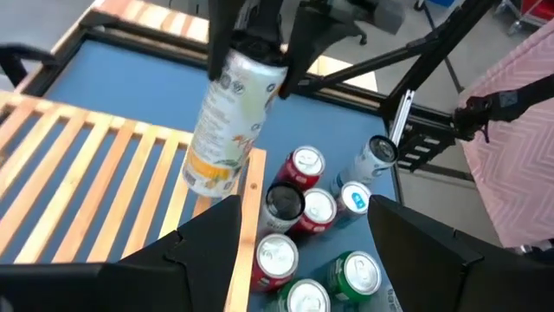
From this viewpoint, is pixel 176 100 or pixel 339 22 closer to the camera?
pixel 339 22

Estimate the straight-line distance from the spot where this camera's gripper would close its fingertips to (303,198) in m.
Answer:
0.268

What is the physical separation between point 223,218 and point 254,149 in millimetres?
297

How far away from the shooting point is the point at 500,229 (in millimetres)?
1800

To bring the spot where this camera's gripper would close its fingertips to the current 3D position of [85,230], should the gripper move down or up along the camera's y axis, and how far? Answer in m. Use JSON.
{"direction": "down", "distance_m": 0.048}

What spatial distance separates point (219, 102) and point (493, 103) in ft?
2.461

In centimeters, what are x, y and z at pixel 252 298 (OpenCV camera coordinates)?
(-3.9, 19.8, 39.5)

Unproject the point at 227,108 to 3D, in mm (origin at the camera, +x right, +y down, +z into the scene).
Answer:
(-42, -40, 225)

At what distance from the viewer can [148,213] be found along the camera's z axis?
0.289 m

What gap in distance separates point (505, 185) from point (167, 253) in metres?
2.297

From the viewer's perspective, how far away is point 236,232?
9.6 centimetres

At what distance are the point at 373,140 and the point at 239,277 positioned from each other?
0.320m

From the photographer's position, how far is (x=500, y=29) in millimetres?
3526

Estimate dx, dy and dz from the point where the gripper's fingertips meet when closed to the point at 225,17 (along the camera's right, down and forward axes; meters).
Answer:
(-0.046, -0.111, 0.073)

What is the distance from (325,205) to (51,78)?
54.8 cm

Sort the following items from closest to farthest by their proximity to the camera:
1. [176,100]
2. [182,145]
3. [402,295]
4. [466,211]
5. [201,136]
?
[402,295] < [201,136] < [182,145] < [176,100] < [466,211]

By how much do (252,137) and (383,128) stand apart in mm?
568

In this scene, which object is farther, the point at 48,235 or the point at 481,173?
the point at 481,173

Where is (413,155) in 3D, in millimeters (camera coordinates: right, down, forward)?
(454, -12, 949)

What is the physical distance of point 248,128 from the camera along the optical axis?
0.787ft

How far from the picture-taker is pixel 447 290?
64 mm

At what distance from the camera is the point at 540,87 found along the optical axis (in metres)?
0.587

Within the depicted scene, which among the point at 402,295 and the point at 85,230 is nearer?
the point at 402,295

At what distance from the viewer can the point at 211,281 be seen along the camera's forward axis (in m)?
0.073

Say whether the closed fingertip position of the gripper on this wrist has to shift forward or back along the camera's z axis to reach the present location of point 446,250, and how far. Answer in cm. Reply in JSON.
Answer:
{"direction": "back", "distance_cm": 4.6}

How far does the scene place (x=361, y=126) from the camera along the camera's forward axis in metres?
0.710

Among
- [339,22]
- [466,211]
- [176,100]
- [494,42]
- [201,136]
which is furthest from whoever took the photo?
[494,42]
